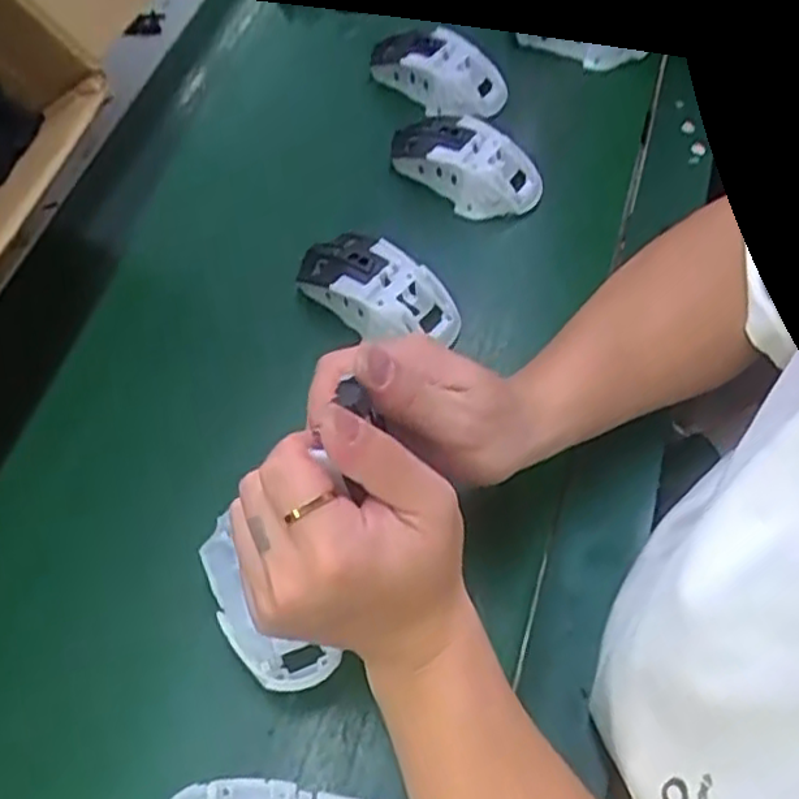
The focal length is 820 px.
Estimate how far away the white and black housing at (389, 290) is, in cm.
54.1
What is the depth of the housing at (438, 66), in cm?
64.5
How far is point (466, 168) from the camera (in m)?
0.579
